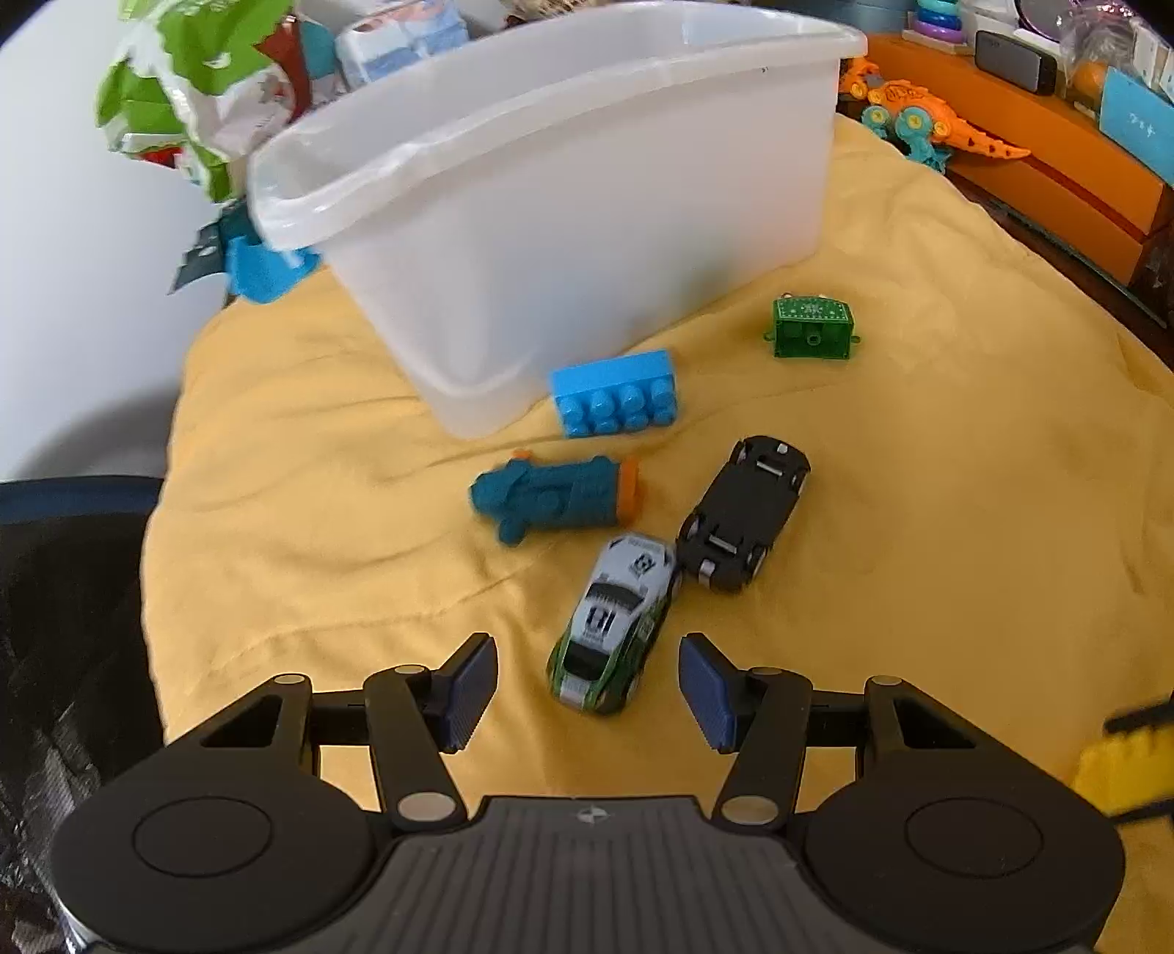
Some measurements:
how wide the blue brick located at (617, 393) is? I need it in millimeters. ~30 mm.
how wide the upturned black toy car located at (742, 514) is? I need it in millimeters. ~30 mm.
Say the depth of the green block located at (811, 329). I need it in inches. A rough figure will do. ~8 in.
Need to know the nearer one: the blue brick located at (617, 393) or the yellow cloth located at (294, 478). The blue brick.
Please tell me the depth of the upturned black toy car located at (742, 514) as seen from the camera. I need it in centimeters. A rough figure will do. ~18 cm.
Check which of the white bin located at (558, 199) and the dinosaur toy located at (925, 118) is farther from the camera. The dinosaur toy.
